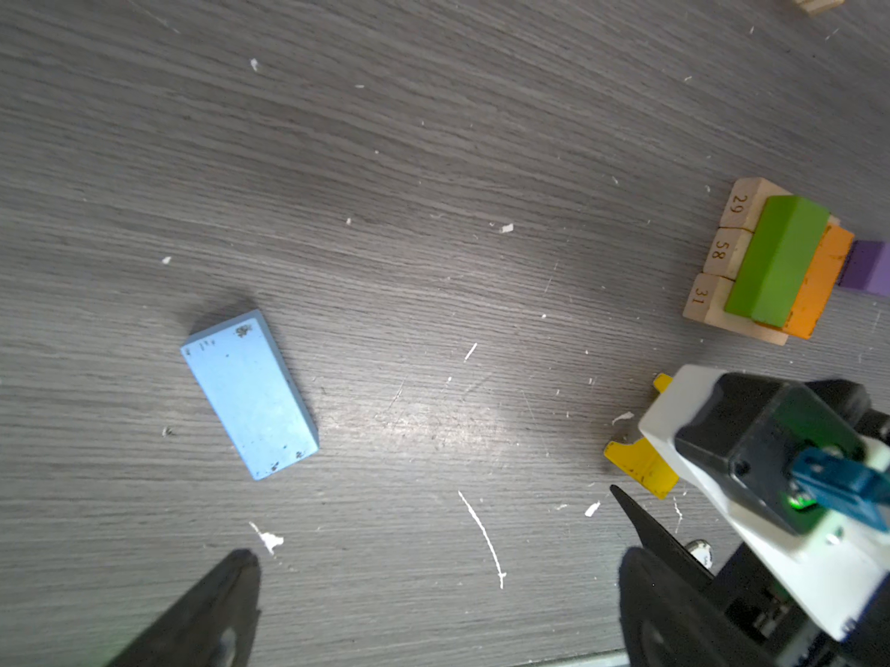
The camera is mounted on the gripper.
The green brick near <790, 229> is, relative to the gripper in this image, on the right.
The direction the purple cube near <878, 259> must move sideways to be horizontally centred in the image is left.
